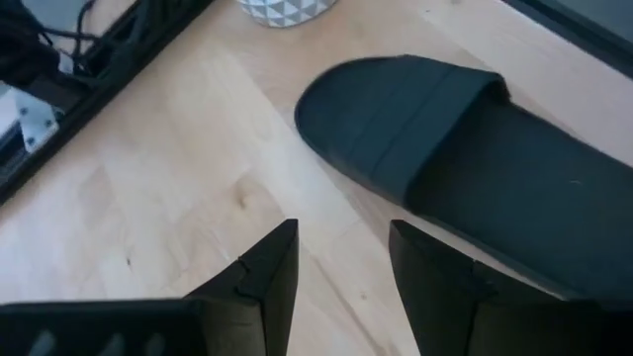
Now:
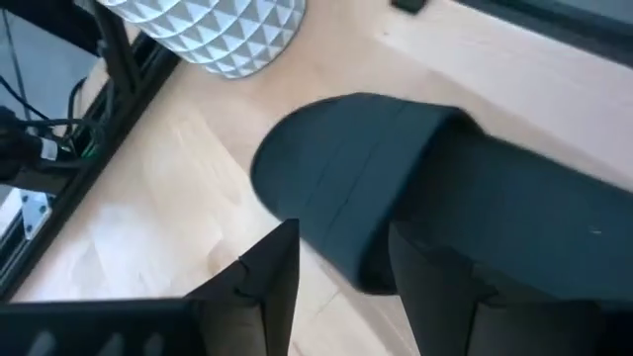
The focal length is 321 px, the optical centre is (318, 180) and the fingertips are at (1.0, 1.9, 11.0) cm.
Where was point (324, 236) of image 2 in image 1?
[371, 172]
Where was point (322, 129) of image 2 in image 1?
[375, 80]
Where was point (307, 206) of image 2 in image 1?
[354, 145]
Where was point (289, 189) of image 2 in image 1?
[336, 130]
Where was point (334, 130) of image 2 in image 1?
[387, 81]
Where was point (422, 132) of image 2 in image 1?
[468, 93]
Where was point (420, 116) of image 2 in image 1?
[466, 79]
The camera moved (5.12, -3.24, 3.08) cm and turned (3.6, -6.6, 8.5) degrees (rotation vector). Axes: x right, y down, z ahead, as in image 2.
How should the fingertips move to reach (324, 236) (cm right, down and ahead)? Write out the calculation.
Match in image 1: (371, 172)
Lens distortion: small
With the camera's turn undone = (371, 172) rotated by (-3.6, 6.6, -8.5) degrees = (409, 181)
Disparity in x = 409 − 324 = 85 px
Pixels from centre = 409 − 318 = 91 px
Depth = (focal length × move right − pixels from centre × move ahead) / disparity = (321 × 5.12 − 91 × 3.08) / 85 = (1643.52 − 280.28) / 85 = 1363.24 / 85 = 16.0 cm
Right of the camera = (x − centre x) × depth / focal length = (324 − 318) × 16.0 / 321 = 0.3 cm
Down from the camera = (y − centre y) × depth / focal length = (236 − 180) × 16.0 / 321 = 2.8 cm
Offset = (right, down, depth) − fingertips = (0.3, 2.8, 16.0) − (1.0, 1.9, 11.0) = (-0.7, 0.9, 5.0) cm
Between the fingers? no
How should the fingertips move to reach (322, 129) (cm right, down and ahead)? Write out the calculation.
Match in image 1: (375, 80)
Lens distortion: small
With the camera's turn undone = (375, 80) rotated by (-3.6, 6.6, -8.5) degrees = (398, 89)
Disparity in x = 398 − 322 = 76 px
Pixels from centre = 398 − 318 = 80 px
Depth = (focal length × move right − pixels from centre × move ahead) / disparity = (321 × 5.12 − 80 × 3.08) / 76 = (1643.52 − 246.4) / 76 = 1397.12 / 76 = 18.4 cm
Right of the camera = (x − centre x) × depth / focal length = (322 − 318) × 18.4 / 321 = 0.2 cm
Down from the camera = (y − centre y) × depth / focal length = (129 − 180) × 18.4 / 321 = -2.9 cm
Offset = (right, down, depth) − fingertips = (0.2, -2.9, 18.4) − (1.0, 1.9, 11.0) = (-0.8, -4.8, 7.4) cm
Between the fingers? no
